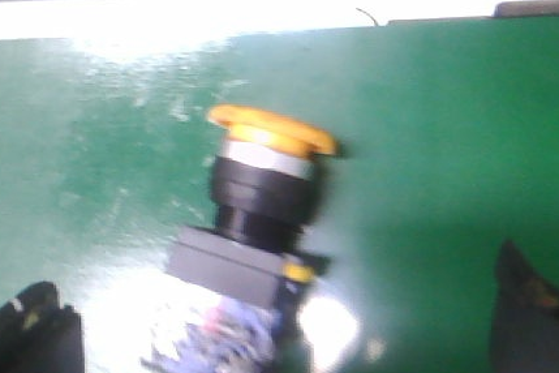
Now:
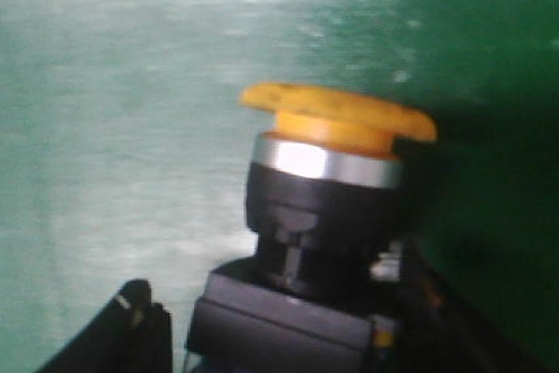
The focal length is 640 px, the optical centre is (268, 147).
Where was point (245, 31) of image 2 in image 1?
[262, 66]
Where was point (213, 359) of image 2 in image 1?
on the gripper
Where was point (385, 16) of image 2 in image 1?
[364, 56]
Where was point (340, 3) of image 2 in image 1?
[332, 47]
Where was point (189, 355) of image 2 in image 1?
on the gripper
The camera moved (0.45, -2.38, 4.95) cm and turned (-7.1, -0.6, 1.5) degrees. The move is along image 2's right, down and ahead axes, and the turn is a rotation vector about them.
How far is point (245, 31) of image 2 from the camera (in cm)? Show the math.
Match in image 1: (262, 66)
Lens distortion: small
With the camera's turn undone = (262, 66) rotated by (7.1, 0.6, -1.5) degrees = (265, -16)
Parallax in y = -16 - 31 = -47 px
Pixels from centre = -16 - 147 = -163 px
Depth = (focal length * move down - pixels from centre * move ahead) / parallax = (640 * (-2.38) - (-163) * 4.95) / (-47) = (-1523.2 - (-806.85)) / (-47) = -716.35 / (-47) = 15.2 cm
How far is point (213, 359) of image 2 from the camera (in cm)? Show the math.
Match in image 1: it moves with the camera, so can't triangulate
Depth by eye ~ 8.5 cm
